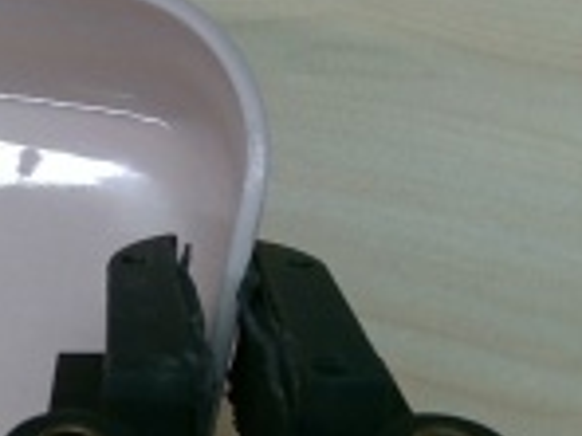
estimated 3D distance, point 493,13 to point 13,249 ... 0.136 m.
point 493,13 depth estimate ... 0.232 m.
lens-to-point 351,261 distance ... 0.216 m.
